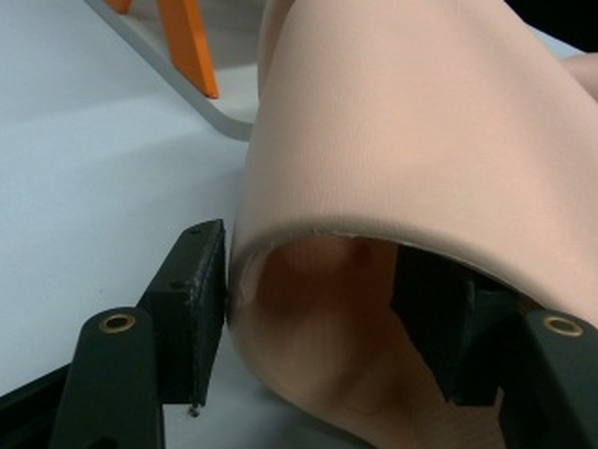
Input: What depth would a depth sensor at the camera report for the point at [15, 352]? Tell me briefly.
Output: Depth: 122 millimetres.
Input: If I'm looking through this camera, how far away is the point at [176, 356]? Tell me briefly.
Output: 71 millimetres from the camera.
Input: how far away is the point at [475, 322] from the camera in this shot
Answer in a sentence.
Output: I'd estimate 70 millimetres.
